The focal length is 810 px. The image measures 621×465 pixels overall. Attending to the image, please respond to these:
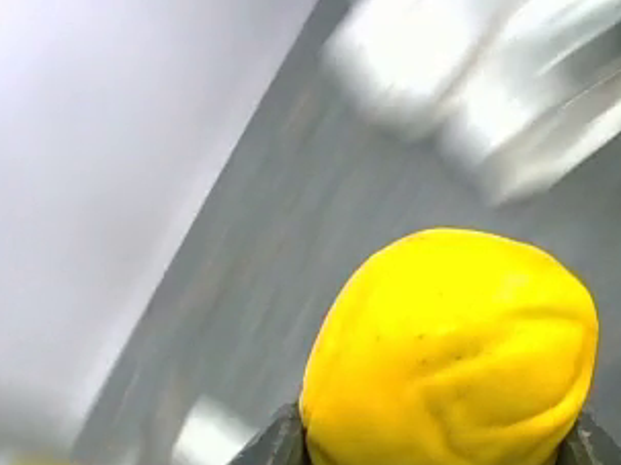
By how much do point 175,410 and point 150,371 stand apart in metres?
0.050

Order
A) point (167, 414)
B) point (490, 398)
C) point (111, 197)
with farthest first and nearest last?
point (111, 197) > point (167, 414) > point (490, 398)

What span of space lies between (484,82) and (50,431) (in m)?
0.470

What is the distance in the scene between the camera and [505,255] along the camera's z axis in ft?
0.397

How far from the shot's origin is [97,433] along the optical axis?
2.330 feet

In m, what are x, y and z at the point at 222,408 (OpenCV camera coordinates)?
(-0.070, 0.143, 0.657)

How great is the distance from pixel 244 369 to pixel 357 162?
0.661ft

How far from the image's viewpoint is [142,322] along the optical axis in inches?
29.41

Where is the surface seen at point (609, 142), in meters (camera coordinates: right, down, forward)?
(0.227, -0.070, 0.595)

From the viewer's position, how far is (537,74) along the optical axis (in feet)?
1.825

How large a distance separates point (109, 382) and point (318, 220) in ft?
0.767

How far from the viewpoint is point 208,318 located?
2.328 feet

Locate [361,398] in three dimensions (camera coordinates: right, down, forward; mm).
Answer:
(8, 25, 120)

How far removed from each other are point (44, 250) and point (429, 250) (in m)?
0.610

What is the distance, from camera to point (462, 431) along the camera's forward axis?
0.116 m

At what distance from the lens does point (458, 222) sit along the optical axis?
0.630 meters

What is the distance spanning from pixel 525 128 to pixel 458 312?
1.548 feet

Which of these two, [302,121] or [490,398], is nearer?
[490,398]

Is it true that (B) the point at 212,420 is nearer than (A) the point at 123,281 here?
Yes

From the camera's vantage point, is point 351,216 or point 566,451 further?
point 351,216

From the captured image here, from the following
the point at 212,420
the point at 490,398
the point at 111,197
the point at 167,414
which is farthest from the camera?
the point at 111,197

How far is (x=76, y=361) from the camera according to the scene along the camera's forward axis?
0.731 metres

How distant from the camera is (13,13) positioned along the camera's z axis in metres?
0.641
